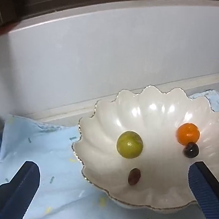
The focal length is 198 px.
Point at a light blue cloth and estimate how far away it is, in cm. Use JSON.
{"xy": [58, 211], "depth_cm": 28.0}
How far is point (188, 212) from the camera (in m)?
0.257
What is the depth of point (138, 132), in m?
0.406
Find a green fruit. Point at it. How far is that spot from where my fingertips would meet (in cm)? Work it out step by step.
Where the fingertips would meet: pixel (113, 160), depth ≈ 13.1 cm
Green fruit: pixel (130, 144), depth ≈ 33.1 cm
Forward = object depth - fingertip depth = 33.1 - 13.1 = 20.0 cm
Right of the fingertips ≈ 2.8 cm
Down from the fingertips ≈ 2.6 cm
Straight-line distance = sqrt(forward^2 + right^2 + down^2) = sqrt(20.0^2 + 2.8^2 + 2.6^2) = 20.4 cm
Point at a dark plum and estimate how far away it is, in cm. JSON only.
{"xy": [191, 149], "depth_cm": 32.7}
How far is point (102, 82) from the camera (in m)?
0.418
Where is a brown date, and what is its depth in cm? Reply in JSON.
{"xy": [134, 176], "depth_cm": 30.7}
